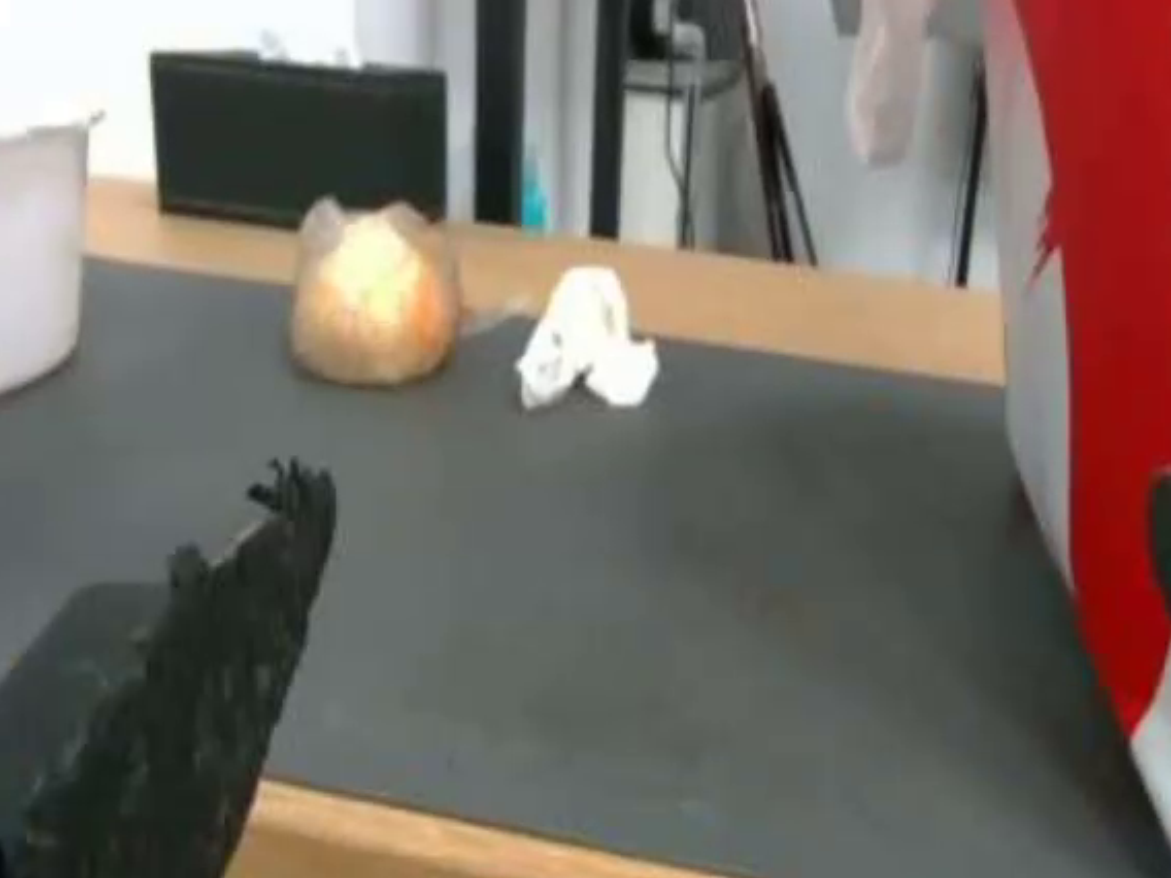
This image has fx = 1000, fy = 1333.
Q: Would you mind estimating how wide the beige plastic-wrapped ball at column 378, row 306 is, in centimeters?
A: 8.0 centimeters
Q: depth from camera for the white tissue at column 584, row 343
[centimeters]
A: 51.8 centimeters
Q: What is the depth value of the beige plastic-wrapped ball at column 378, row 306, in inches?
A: 19.3 inches
